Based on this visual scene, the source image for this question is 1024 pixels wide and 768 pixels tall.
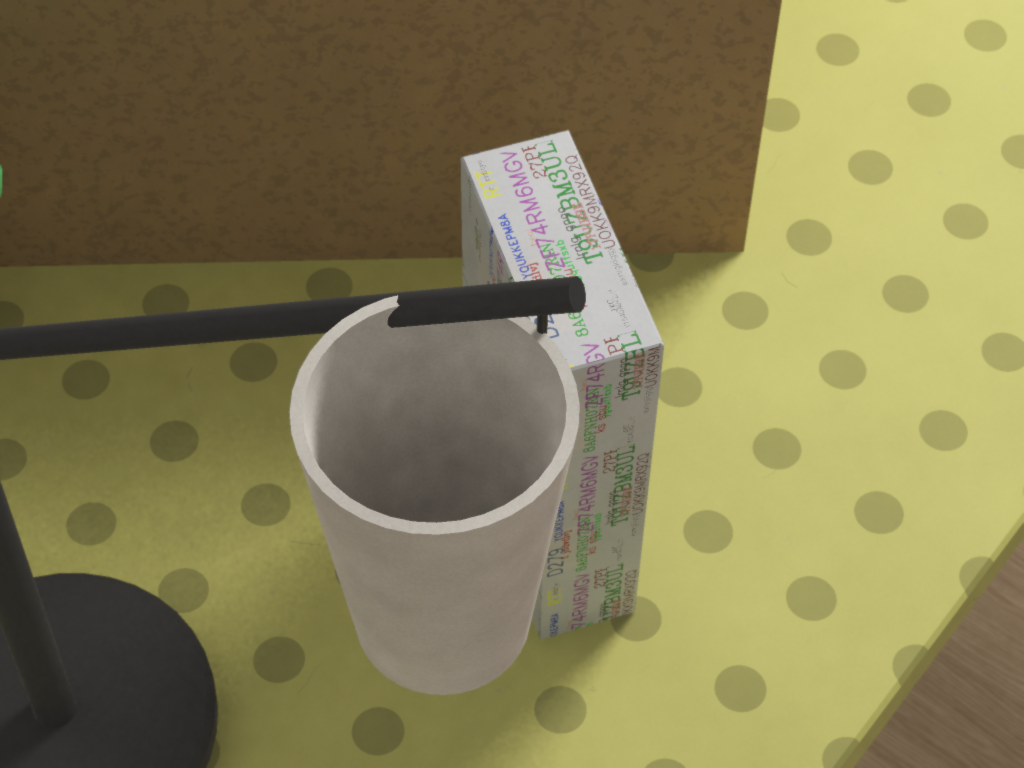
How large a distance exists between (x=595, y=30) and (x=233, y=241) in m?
0.18

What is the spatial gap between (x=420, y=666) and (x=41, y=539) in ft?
1.04

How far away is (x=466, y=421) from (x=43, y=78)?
325 millimetres

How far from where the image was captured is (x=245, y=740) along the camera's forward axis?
0.82m

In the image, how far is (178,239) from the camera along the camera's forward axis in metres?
0.92

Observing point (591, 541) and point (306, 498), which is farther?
point (306, 498)

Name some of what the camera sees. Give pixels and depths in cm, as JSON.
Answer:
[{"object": "box", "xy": [605, 350], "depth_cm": 70.4}]

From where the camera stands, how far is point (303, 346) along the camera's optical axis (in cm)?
91.5

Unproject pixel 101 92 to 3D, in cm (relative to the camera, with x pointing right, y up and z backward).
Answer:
(-15.0, 10.6, -84.8)

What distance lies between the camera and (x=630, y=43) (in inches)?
32.86

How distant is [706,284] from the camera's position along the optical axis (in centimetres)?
93.3

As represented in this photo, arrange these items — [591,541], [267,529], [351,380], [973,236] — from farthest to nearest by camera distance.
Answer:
1. [973,236]
2. [267,529]
3. [591,541]
4. [351,380]

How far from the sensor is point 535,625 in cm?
84.5

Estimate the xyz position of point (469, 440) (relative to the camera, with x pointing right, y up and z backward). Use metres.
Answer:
(-0.011, -0.014, -0.589)

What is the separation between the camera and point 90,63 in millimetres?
835

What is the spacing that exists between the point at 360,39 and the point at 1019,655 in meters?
1.12

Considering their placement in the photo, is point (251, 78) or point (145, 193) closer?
point (251, 78)

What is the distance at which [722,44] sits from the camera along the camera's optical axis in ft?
2.75
